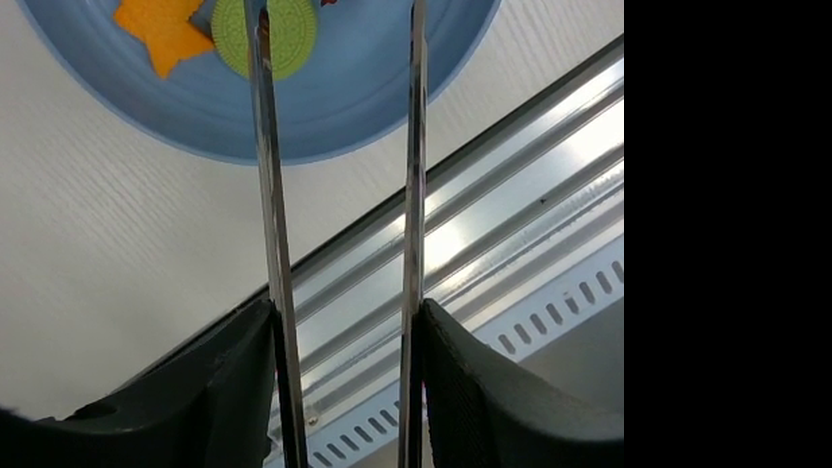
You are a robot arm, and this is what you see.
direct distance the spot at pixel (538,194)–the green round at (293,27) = 6.0 inches
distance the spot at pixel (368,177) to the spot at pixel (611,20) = 5.3 inches
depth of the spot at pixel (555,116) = 10.2 inches
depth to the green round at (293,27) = 8.9 inches
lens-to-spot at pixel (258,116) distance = 9.4 inches
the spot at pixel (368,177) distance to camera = 10.6 inches
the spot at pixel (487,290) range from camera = 11.7 inches
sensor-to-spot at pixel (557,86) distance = 10.0 inches
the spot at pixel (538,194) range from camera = 10.8 inches
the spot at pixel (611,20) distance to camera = 9.4 inches
